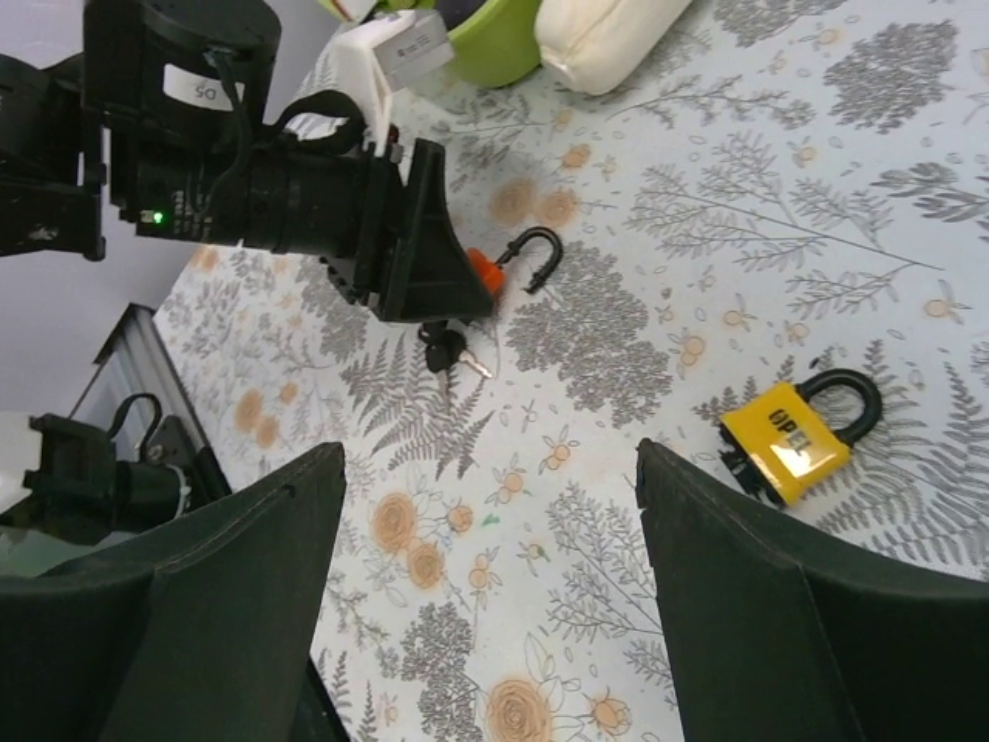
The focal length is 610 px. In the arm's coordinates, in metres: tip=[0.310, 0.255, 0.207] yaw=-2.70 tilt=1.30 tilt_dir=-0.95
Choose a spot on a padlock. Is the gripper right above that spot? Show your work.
Padlock: at (784, 449)
Going straight down, the gripper lands at: (706, 534)
Gap right in the picture ~ 0.045 m
Gap up in the picture ~ 0.031 m
Picture right, in the arm's axes = (cos(yaw), sin(yaw)) = (cos(-2.70), sin(-2.70)) = (-0.904, -0.427)
Picture up, in the arm's axes = (-sin(yaw), cos(yaw)) = (0.427, -0.904)
Move = gap right * picture right + gap up * picture up = 0.045 * (-0.904, -0.427) + 0.031 * (0.427, -0.904) = (-0.027, -0.047) m
Target = tip + move = (0.310, 0.255) + (-0.027, -0.047) = (0.283, 0.208) m
Distance to move = sqrt((-0.027)**2 + (-0.047)**2) = 0.054 m
Lined up (within 0.02 m)? 0.054 >= 0.02, so no
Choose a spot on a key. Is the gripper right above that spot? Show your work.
Key: at (455, 343)
Going straight down, the gripper lands at: (706, 534)
Gap right in the picture ~ -0.150 m
Gap up in the picture ~ 0.136 m
Picture right, in the arm's axes = (cos(yaw), sin(yaw)) = (cos(-2.70), sin(-2.70)) = (-0.904, -0.427)
Picture up, in the arm's axes = (-sin(yaw), cos(yaw)) = (0.427, -0.904)
Move = gap right * picture right + gap up * picture up = -0.150 * (-0.904, -0.427) + 0.136 * (0.427, -0.904) = (0.194, -0.059) m
Target = tip + move = (0.310, 0.255) + (0.194, -0.059) = (0.504, 0.196) m
Distance to move = sqrt(0.194**2 + (-0.059)**2) = 0.203 m
Lined up (within 0.02 m)? 0.203 >= 0.02, so no
